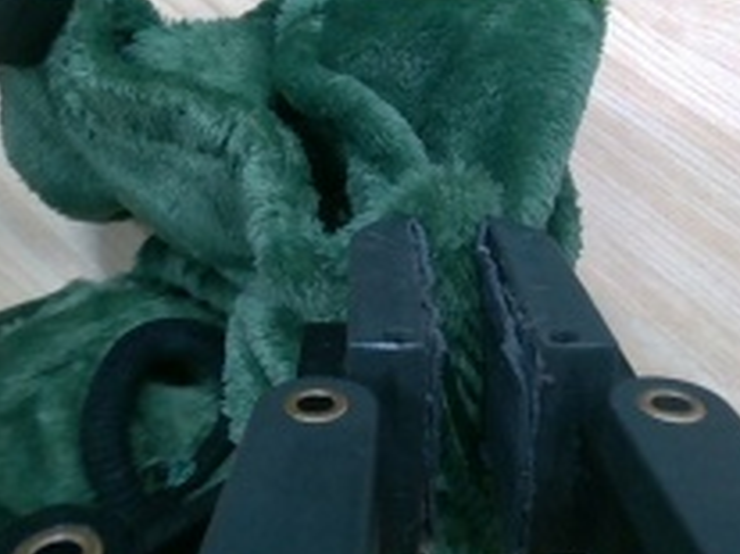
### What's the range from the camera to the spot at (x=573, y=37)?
about 0.121 m

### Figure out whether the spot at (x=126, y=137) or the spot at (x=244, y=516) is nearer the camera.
the spot at (x=244, y=516)

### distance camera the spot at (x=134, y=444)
about 0.170 m

